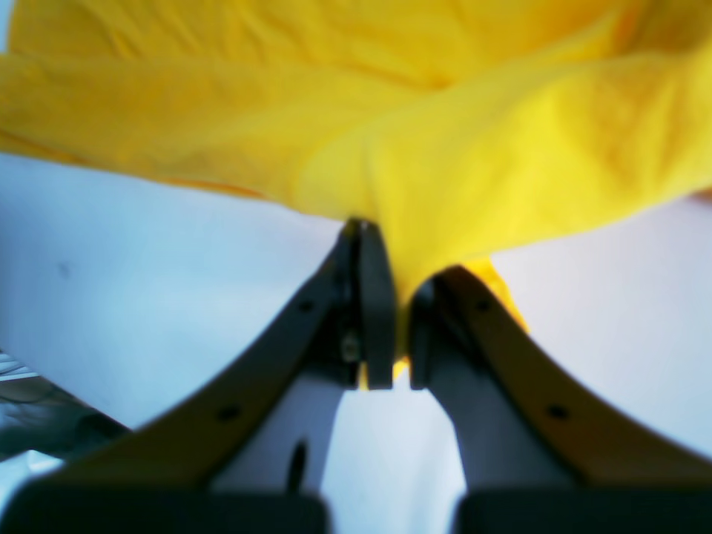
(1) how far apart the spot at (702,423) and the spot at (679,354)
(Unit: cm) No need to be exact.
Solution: ~3 cm
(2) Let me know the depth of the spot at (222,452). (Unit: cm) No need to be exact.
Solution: Roughly 5 cm.
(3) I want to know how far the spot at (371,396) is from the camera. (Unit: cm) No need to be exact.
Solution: 21 cm or so.
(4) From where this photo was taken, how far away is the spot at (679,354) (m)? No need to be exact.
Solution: Close to 0.14 m.
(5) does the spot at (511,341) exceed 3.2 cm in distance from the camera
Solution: Yes.
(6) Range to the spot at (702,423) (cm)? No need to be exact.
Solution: That's 14 cm.
